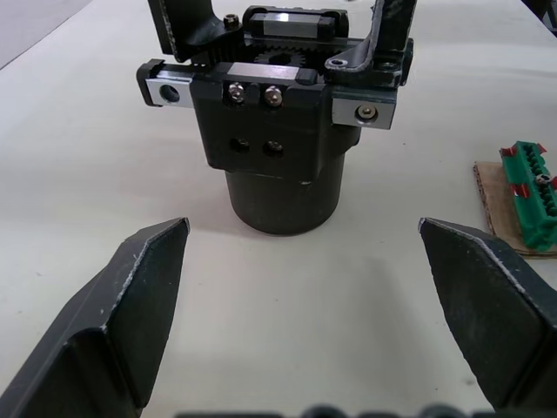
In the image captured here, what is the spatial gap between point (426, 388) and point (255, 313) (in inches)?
2.07

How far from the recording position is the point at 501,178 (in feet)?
0.465

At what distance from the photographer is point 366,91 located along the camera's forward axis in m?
0.085

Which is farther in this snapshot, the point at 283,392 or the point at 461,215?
the point at 461,215

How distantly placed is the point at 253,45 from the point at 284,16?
0.042 feet

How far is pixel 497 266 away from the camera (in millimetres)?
67

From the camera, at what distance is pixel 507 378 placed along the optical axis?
6.3cm

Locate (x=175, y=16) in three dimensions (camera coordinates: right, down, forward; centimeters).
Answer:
(-2.7, -5.1, 9.0)

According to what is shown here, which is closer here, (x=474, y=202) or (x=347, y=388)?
(x=347, y=388)

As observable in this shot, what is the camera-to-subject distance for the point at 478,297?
71 mm

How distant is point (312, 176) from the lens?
9.4cm

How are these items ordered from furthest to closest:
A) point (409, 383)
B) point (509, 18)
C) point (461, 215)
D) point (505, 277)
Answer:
point (509, 18) → point (461, 215) → point (409, 383) → point (505, 277)

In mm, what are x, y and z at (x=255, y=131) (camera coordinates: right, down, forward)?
(-5, -19, 88)

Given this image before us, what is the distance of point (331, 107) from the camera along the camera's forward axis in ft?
0.283

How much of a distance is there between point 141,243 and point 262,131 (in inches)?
1.57

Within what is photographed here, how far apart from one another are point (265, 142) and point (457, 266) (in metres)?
0.056

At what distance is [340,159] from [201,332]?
7.2cm

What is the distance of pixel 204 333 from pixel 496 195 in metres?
0.123

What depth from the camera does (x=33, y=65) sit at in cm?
24.0

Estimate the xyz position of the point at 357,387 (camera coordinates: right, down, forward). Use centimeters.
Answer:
(2.2, 4.9, 9.2)

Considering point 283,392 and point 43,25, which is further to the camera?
point 43,25

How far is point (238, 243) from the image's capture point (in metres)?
0.127

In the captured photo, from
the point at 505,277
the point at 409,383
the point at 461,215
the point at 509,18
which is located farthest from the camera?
the point at 509,18
